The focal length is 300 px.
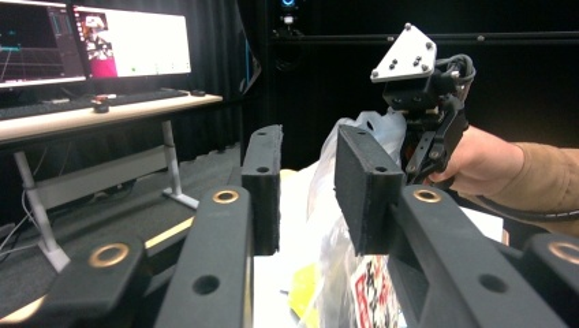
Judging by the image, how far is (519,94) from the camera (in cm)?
97.5

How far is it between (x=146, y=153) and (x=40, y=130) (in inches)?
33.82

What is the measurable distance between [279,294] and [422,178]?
11.61 inches

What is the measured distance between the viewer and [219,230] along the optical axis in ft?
0.212

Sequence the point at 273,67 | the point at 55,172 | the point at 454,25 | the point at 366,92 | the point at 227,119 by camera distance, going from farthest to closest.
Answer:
the point at 227,119, the point at 55,172, the point at 273,67, the point at 366,92, the point at 454,25

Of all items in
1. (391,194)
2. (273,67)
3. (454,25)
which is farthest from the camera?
(273,67)

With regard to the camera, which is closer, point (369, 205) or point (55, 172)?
point (369, 205)

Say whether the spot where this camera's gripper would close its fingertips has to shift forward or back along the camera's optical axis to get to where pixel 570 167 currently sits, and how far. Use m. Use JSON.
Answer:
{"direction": "forward", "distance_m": 0.222}

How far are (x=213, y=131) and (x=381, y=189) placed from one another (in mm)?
2933

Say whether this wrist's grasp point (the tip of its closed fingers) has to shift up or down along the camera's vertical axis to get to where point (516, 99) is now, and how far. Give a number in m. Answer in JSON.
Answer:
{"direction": "up", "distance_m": 0.215}

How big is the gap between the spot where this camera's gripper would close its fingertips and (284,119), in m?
1.639

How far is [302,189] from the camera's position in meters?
0.776

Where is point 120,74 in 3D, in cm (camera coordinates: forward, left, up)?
(163.5, 93.6, 50.1)

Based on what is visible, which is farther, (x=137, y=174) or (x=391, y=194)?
(x=137, y=174)

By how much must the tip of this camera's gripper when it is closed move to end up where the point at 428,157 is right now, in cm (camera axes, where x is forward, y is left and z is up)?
(14.9, -11.5, 0.1)

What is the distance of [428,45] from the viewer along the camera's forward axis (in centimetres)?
26.3

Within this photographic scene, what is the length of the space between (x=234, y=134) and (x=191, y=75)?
2.893 feet

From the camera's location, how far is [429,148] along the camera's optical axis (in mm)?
259

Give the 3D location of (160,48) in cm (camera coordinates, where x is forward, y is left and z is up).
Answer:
(177.2, 77.5, 69.8)

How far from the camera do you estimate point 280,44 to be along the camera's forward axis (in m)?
1.562

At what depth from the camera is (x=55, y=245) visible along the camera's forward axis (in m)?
1.526

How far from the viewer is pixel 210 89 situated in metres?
2.539

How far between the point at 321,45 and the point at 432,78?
51.47 inches

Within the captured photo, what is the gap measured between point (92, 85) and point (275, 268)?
5.549 ft

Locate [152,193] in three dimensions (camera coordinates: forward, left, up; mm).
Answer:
(2180, 1012, -211)

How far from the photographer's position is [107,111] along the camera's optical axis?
4.240 feet

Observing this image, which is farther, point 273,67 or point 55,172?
point 55,172
